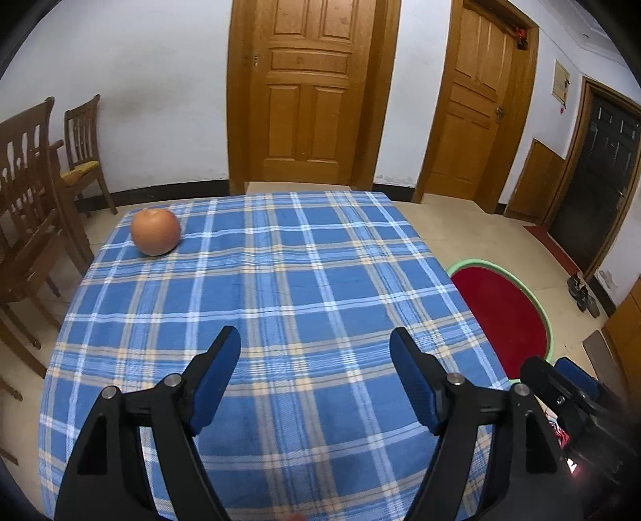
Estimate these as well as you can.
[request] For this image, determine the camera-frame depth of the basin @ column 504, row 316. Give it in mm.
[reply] Maybe 392 mm.
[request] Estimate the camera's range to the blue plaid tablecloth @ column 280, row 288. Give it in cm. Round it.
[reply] 28 cm from the camera.
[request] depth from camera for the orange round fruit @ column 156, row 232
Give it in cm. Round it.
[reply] The depth is 27 cm.
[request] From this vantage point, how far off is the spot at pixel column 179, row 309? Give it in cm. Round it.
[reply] The camera is 24 cm from the spot at pixel column 179, row 309.
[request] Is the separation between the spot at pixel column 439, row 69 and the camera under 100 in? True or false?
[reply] true
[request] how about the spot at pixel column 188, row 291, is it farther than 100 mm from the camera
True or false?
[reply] true
